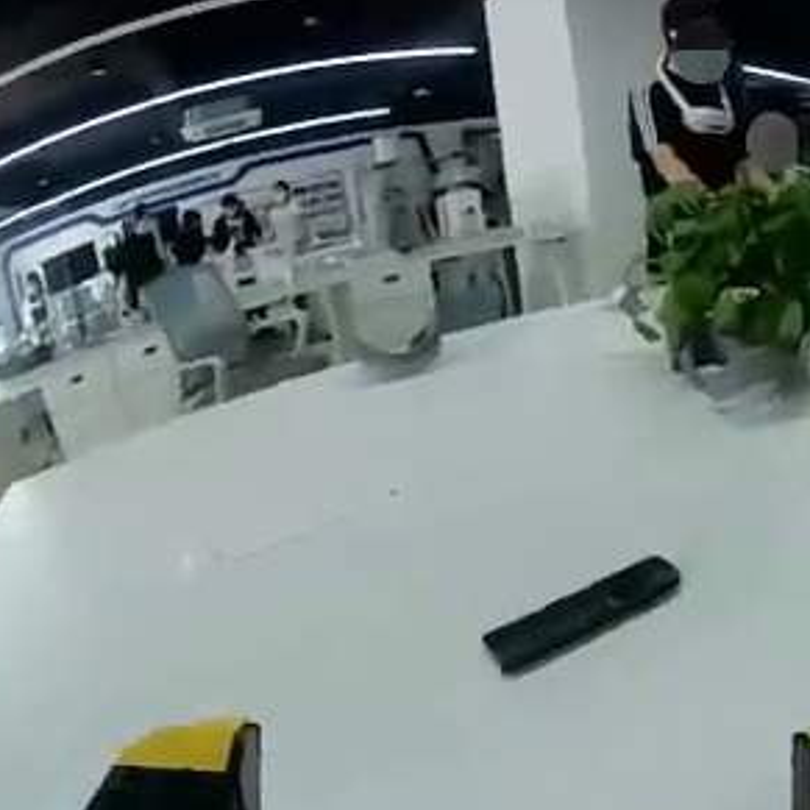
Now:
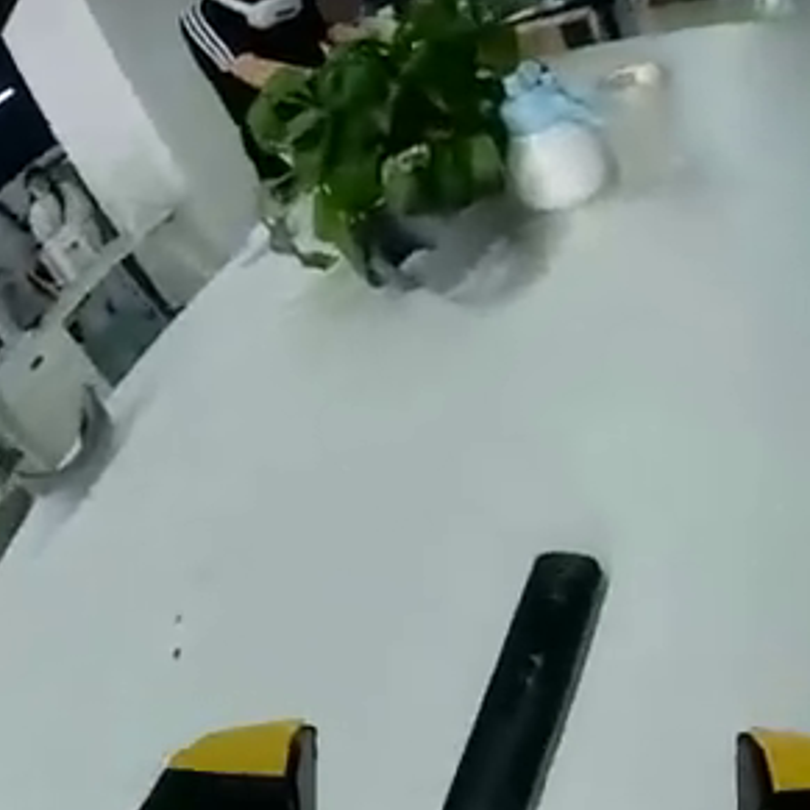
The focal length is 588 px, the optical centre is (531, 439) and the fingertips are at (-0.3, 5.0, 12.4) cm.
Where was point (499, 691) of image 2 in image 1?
[577, 600]
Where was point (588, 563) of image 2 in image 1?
[674, 578]
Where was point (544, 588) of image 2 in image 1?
[643, 573]
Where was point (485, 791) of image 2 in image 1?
[528, 640]
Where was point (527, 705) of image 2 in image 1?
[585, 615]
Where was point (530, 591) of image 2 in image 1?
[633, 569]
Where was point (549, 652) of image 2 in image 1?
[619, 600]
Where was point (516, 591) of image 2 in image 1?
[627, 569]
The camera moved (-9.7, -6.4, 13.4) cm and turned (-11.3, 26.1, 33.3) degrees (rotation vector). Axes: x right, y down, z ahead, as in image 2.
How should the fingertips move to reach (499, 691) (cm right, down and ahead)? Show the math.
Match in image 1: (577, 600)
Lens distortion: significant, but it mostly cancels in the depth
Corrected for the turn = (577, 600) rotated by (11.3, -26.1, -33.3) degrees = (367, 515)
Disparity in y = 515 - 691 = -176 px
Pixels from centre = 515 - 439 = 76 px
Depth = (focal length × move down - pixels from centre × move ahead) / disparity = (588 × (-6.4) - 76 × 13.4) / (-176) = (-3763.2 - 1018.4) / (-176) = -4781.6 / (-176) = 27.2 cm
Right of the camera ≈ -1.6 cm
Down from the camera ≈ 12.5 cm
From the fingertips = (right, down, depth) - fingertips = (-1.6, 12.5, 27.2) - (-0.3, 5.0, 12.4) = (-1.3, 7.5, 14.8) cm
Would closing now pinch that exact spot? no
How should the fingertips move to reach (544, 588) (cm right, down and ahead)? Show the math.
Match in image 1: (643, 573)
Lens distortion: small
Corrected for the turn = (643, 573) rotated by (11.3, -26.1, -33.3) degrees = (407, 454)
Disparity in x = 407 - 544 = -137 px
Pixels from centre = 407 - 531 = -124 px
Depth = (focal length × move right - pixels from centre × move ahead) / disparity = (588 × (-9.7) - (-124) × 13.4) / (-137) = (-5703.6 - (-1661.6)) / (-137) = -4042 / (-137) = 29.5 cm
Right of the camera ≈ 0.6 cm
Down from the camera ≈ 7.7 cm
From the fingertips = (right, down, depth) - fingertips = (0.6, 7.7, 29.5) - (-0.3, 5.0, 12.4) = (0.9, 2.7, 17.1) cm
Would closing now pinch that exact spot? no
